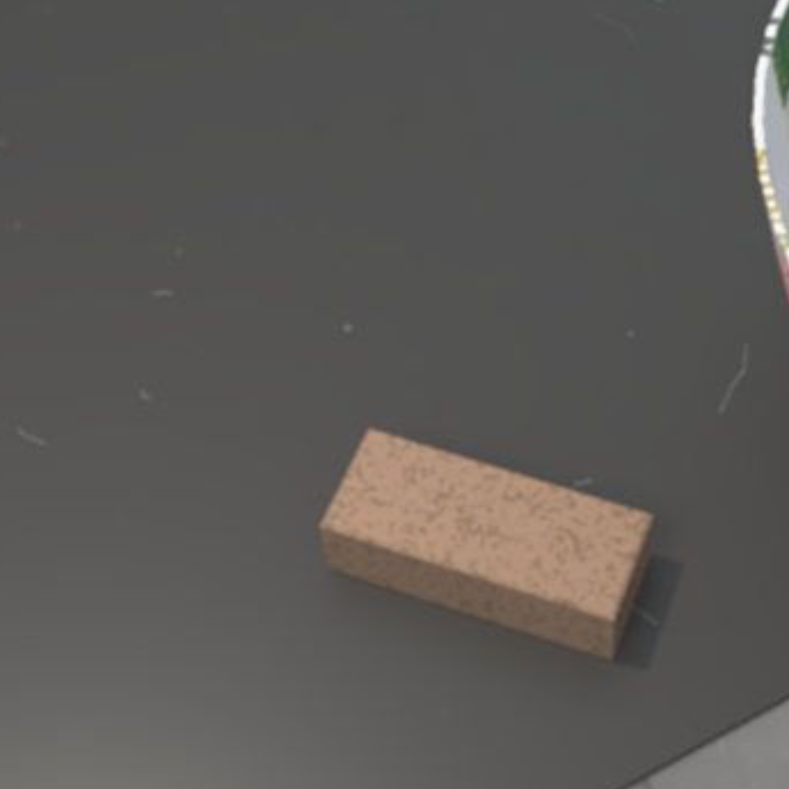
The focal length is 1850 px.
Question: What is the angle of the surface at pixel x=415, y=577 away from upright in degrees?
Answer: 0

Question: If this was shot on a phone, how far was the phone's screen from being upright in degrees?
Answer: 55

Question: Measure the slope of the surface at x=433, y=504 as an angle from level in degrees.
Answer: 0

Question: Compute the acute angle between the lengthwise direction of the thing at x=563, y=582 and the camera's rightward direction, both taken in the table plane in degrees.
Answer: 23

